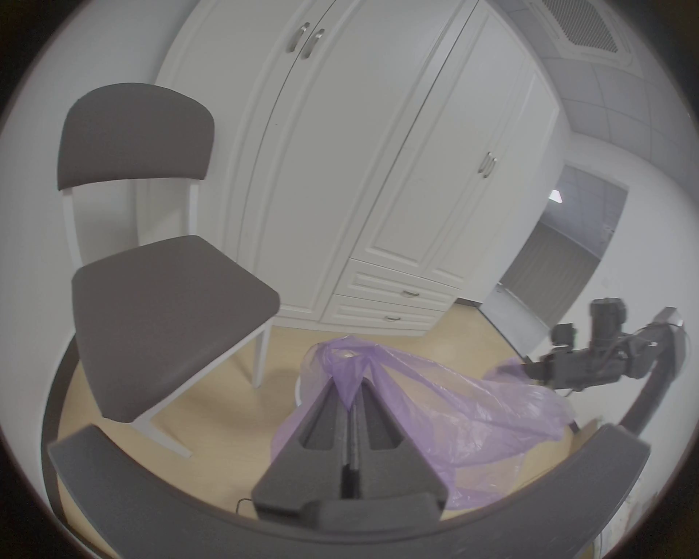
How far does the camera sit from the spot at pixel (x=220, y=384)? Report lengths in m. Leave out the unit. 0.528
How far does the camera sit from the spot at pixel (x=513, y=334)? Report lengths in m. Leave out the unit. 2.103
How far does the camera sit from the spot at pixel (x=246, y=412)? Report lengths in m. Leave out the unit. 0.496
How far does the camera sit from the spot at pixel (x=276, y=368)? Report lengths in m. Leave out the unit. 0.683
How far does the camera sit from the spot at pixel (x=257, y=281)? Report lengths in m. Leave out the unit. 0.414
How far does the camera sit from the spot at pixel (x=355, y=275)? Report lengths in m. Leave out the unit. 0.782
